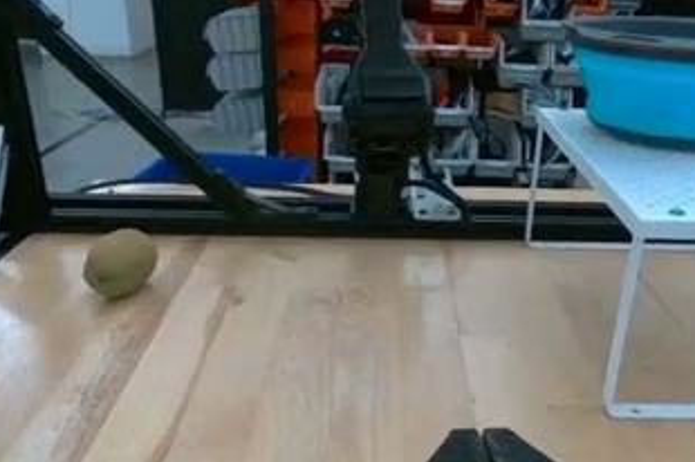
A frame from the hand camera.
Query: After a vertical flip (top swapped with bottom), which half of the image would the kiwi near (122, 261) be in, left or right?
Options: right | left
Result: left
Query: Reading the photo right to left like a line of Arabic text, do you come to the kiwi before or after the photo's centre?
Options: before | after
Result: after
